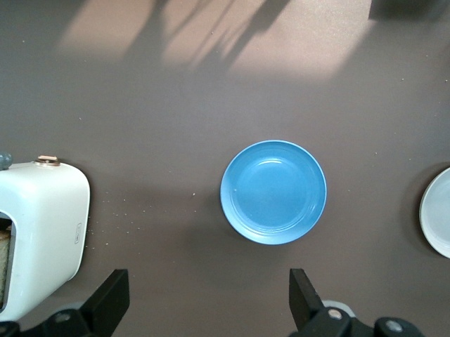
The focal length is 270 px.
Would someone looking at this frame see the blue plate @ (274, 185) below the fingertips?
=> No.
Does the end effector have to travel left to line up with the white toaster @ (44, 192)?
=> Yes.
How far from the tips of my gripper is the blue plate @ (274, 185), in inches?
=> 14.8 inches.
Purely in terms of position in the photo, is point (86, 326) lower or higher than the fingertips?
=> Lower.
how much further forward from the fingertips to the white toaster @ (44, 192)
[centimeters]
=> 22.2 centimeters.
